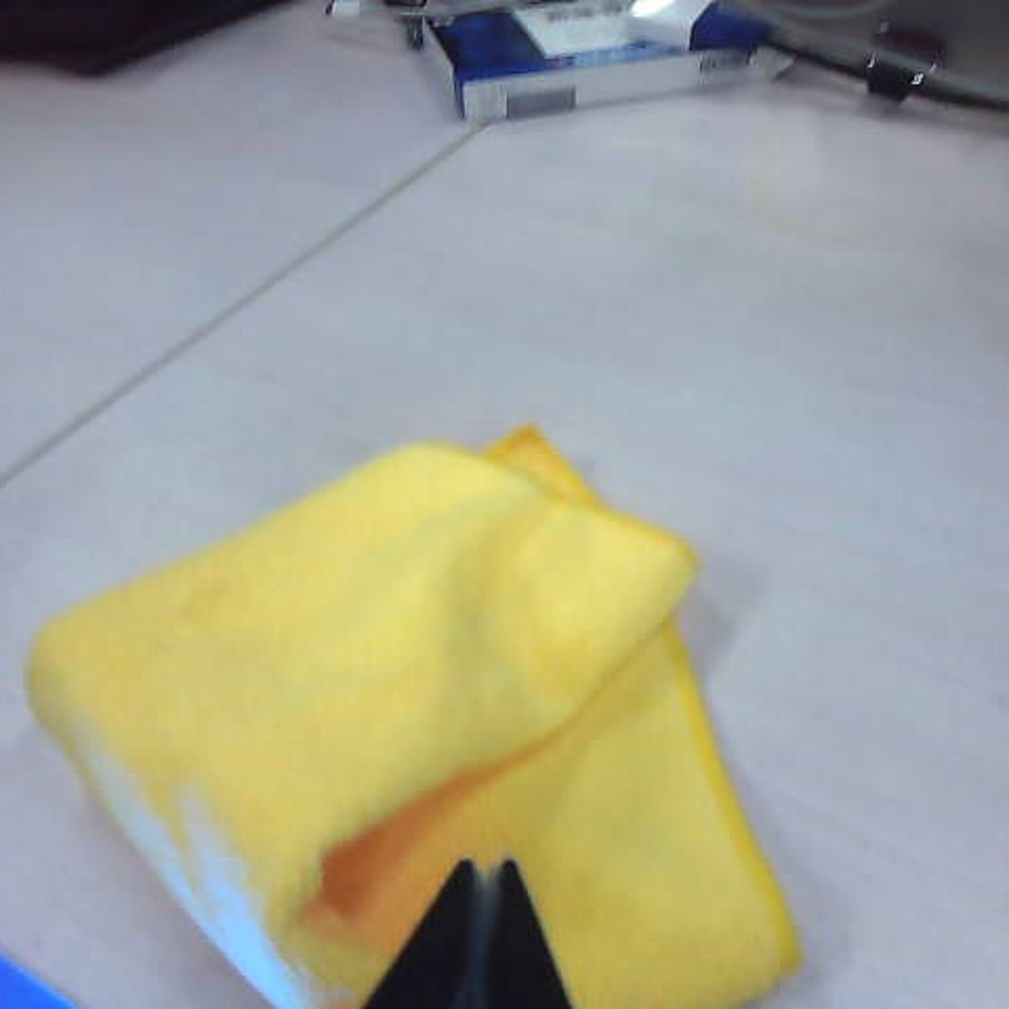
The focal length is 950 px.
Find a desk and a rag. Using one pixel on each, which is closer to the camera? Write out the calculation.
Desk: at (896, 419), depth ≈ 35.3 cm
Rag: at (413, 694), depth ≈ 21.0 cm
Compare the depths: 21.0 < 35.3
Closer to the camera: rag
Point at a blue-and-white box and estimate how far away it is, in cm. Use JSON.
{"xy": [591, 57], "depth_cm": 53.2}
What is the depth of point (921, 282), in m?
0.417
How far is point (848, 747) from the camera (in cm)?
25.8
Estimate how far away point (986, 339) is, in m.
0.388
